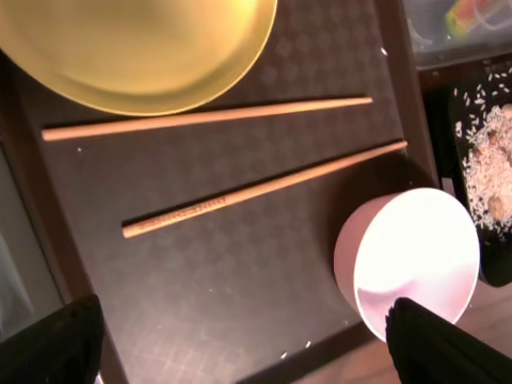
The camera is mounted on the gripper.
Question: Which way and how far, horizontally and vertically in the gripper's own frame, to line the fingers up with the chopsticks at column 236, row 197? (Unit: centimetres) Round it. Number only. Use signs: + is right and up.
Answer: -1, -4

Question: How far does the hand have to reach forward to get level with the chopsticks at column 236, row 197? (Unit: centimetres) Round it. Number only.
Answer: 16

